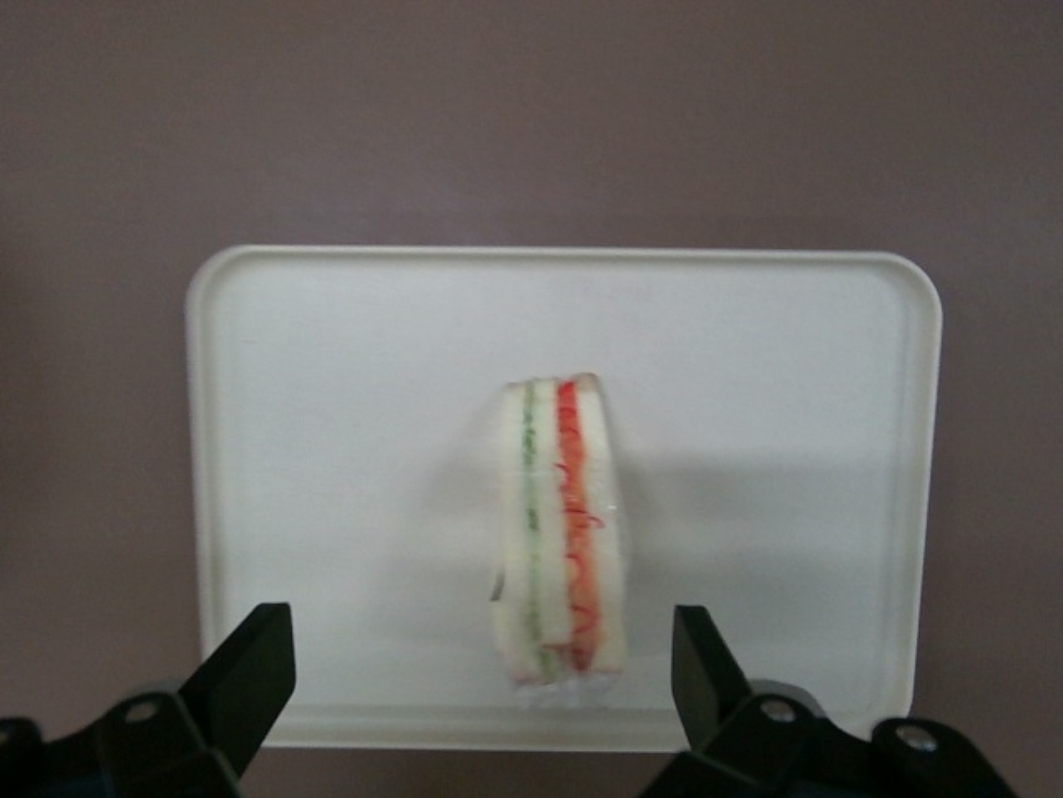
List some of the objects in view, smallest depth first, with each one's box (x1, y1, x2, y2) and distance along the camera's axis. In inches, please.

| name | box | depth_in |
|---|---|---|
| wrapped sandwich | [492, 374, 626, 707] | 10.9 |
| white tray | [188, 248, 940, 751] | 13.1 |

